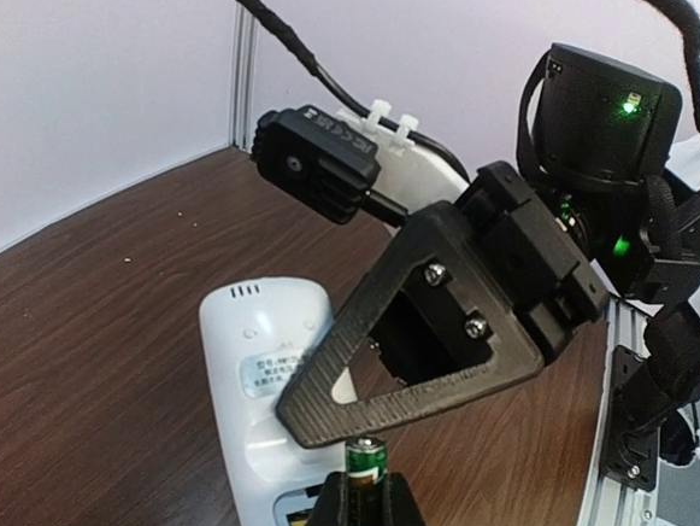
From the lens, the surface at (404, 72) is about 55.6 centimetres away.
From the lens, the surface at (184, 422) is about 29.3 centimetres away.
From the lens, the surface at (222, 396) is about 11.1 centimetres away.
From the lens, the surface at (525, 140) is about 17.6 centimetres away.
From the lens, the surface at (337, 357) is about 11.1 centimetres away.
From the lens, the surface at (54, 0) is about 35.4 centimetres away.
